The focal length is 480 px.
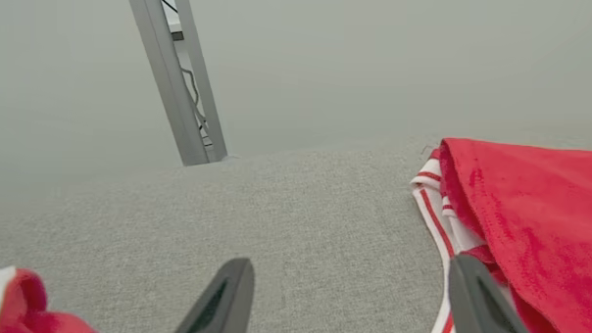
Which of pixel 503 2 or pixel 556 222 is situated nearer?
pixel 556 222

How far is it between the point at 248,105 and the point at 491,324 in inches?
25.83

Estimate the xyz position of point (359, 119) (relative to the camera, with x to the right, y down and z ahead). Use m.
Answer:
(0.094, -0.068, 0.736)

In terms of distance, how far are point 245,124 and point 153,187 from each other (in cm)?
34.6

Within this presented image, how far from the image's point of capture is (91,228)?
13.33 inches

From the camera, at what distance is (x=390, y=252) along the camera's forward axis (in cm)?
26.3

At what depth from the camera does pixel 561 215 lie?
8.68 inches

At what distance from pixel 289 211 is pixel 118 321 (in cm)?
12.5

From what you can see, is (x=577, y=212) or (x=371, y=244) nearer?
(x=577, y=212)

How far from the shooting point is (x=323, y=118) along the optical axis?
73.3 cm

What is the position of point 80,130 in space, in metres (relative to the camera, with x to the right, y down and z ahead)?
(-0.298, -0.046, 0.711)

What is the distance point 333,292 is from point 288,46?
0.503 metres

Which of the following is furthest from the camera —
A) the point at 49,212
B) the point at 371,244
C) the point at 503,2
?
the point at 503,2

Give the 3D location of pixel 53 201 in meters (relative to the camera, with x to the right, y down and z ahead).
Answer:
(-0.191, 0.029, 0.397)

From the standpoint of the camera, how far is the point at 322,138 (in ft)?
2.434

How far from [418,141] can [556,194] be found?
17.5cm

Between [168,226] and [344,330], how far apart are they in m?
0.157

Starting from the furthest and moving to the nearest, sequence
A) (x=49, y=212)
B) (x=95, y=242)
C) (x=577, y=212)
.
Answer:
(x=49, y=212), (x=95, y=242), (x=577, y=212)

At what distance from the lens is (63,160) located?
72.7 cm

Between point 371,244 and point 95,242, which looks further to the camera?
point 95,242

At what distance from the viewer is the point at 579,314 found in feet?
0.582

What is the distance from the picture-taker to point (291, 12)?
2.199 ft

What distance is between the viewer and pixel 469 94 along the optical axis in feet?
2.391
